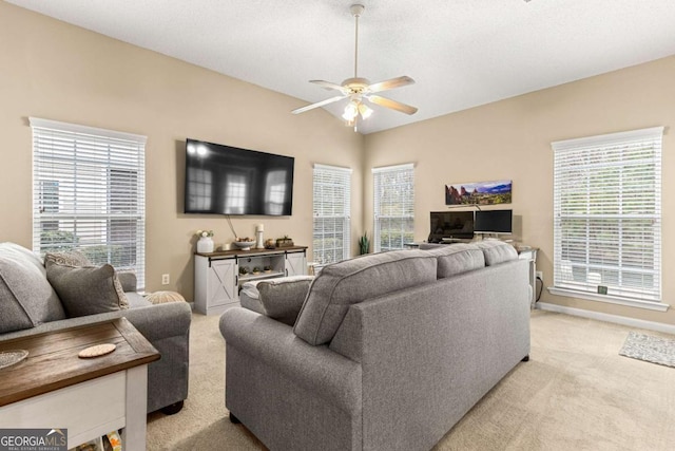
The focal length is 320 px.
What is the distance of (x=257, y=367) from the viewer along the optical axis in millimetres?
1639

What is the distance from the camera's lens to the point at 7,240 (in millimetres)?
3082

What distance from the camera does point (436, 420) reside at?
1.64 metres

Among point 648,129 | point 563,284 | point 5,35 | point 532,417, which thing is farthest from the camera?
point 563,284

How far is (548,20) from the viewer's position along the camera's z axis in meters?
3.19

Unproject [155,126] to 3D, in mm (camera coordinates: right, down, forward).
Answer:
(-2228, -1214, 3947)

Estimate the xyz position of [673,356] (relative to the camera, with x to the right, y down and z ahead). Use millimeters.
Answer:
(3003, 1169, 2881)

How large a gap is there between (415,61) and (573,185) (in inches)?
102

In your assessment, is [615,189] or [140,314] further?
[615,189]

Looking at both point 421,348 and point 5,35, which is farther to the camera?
point 5,35

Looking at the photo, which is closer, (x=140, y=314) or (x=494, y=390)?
(x=140, y=314)

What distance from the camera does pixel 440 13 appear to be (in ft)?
10.4

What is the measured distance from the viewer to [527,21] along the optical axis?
3.22 meters

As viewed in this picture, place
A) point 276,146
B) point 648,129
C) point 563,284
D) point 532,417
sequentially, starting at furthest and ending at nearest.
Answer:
point 276,146 → point 563,284 → point 648,129 → point 532,417

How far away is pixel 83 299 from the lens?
1689mm

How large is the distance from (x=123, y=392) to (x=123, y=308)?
0.82 meters

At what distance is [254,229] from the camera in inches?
194

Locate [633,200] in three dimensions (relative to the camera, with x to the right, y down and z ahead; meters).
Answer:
(3.44, -0.29, 3.74)

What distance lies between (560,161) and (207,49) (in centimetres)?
471

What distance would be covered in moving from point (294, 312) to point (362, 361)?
1.83 feet

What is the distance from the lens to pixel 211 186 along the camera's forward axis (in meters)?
4.35

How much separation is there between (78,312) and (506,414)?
2.54 m

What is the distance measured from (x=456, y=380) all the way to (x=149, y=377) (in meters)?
1.75
